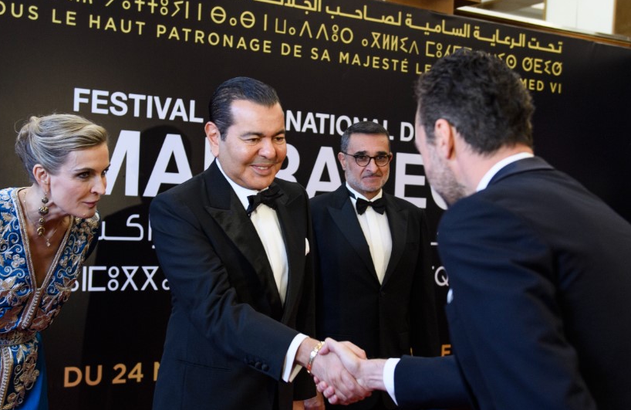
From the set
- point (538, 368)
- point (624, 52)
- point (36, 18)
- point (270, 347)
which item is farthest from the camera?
point (624, 52)

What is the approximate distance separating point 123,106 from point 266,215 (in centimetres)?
135

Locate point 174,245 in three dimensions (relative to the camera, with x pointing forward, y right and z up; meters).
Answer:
(2.54, -0.44, -0.13)

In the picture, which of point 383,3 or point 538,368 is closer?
point 538,368

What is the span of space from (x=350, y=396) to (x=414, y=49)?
2.71 meters

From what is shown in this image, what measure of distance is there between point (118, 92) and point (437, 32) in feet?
6.50

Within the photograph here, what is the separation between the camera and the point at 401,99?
466 centimetres

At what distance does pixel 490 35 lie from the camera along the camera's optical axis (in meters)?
4.99

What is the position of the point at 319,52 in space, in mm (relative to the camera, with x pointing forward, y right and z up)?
(4372, 23, 809)

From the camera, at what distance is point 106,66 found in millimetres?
3717

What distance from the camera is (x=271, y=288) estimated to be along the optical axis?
2605 mm

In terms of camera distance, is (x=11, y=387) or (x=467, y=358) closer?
(x=467, y=358)

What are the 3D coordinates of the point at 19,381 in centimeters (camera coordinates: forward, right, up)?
(268, -97, -58)

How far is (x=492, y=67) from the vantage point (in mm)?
1745

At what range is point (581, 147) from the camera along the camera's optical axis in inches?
211

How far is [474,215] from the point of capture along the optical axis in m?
1.51

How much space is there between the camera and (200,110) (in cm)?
397

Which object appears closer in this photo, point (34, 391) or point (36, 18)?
point (34, 391)

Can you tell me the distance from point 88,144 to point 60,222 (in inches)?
11.2

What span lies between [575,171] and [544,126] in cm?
39

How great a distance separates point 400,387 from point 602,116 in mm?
3977

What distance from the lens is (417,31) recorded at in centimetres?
472

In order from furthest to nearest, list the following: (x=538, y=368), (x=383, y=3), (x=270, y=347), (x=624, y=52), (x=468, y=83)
1. (x=624, y=52)
2. (x=383, y=3)
3. (x=270, y=347)
4. (x=468, y=83)
5. (x=538, y=368)
